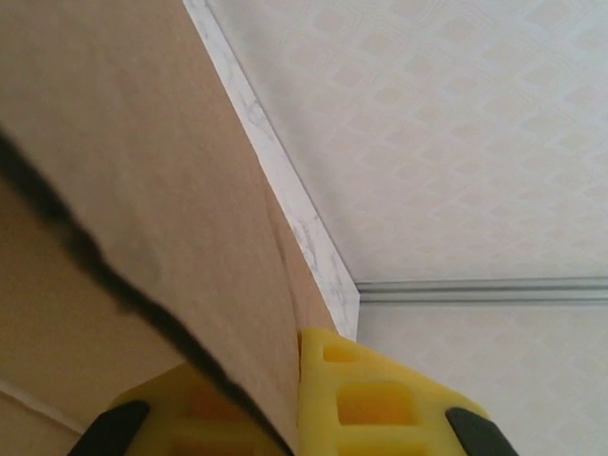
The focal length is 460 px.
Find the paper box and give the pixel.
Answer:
(98, 113)

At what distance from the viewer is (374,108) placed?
0.483 meters

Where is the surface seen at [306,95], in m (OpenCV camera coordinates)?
(0.003, -0.142, 0.484)

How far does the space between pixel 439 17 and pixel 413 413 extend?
39.3 centimetres

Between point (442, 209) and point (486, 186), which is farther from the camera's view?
point (442, 209)

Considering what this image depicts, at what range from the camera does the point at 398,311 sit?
2.701ft

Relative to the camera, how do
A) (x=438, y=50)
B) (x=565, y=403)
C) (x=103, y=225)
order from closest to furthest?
(x=103, y=225), (x=438, y=50), (x=565, y=403)

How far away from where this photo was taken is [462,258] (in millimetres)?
725

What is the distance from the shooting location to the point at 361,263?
796mm

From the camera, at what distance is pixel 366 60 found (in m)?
0.434

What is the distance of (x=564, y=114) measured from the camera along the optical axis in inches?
17.70

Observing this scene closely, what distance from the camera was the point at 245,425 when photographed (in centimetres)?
6.0

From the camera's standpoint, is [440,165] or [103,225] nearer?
[103,225]

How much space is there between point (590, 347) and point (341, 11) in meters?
0.619

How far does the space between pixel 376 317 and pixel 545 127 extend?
0.463m

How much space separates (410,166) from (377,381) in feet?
1.659

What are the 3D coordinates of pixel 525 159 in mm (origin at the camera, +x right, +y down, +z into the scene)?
(249, -77, 513)

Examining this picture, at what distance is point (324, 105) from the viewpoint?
491mm
